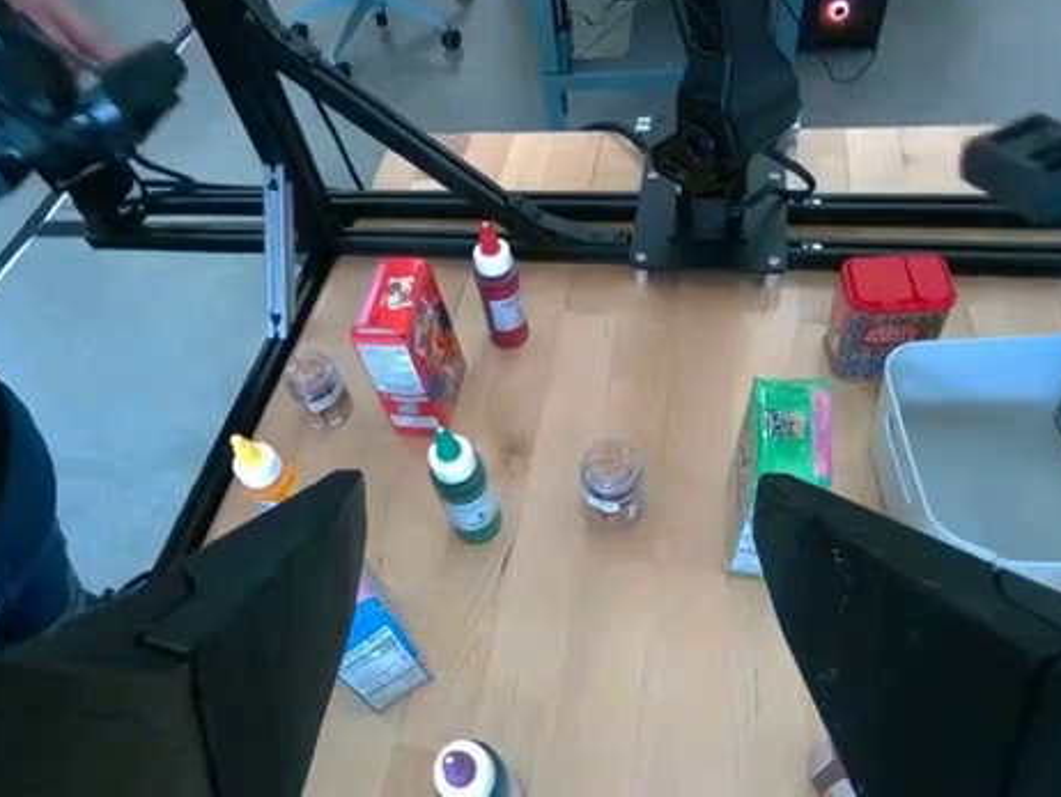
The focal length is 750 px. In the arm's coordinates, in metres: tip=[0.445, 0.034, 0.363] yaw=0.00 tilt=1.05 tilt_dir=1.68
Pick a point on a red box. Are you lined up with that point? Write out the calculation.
Red box: pixel (405, 341)
Spot straight below the gripper: below the picture
Offset right in the picture ≈ -0.119 m
Offset up in the picture ≈ 0.275 m
Picture right, in the arm's axes = (cos(yaw), sin(yaw)) = (cos(0.00), sin(0.00)) = (1.000, 0.000)
Picture up, in the arm's axes = (-sin(yaw), cos(yaw)) = (0.000, 1.000)
Move = offset right * picture right + offset up * picture up = -0.119 * (1.000, 0.000) + 0.275 * (0.000, 1.000) = (-0.119, 0.275) m
Target = tip + move = (0.445, 0.034) + (-0.119, 0.275) = (0.326, 0.309) m
Length of the move = sqrt((-0.119)^2 + 0.275^2) = 0.300 m
Lined up (within 0.02 m)? 0.300 >= 0.02, so no
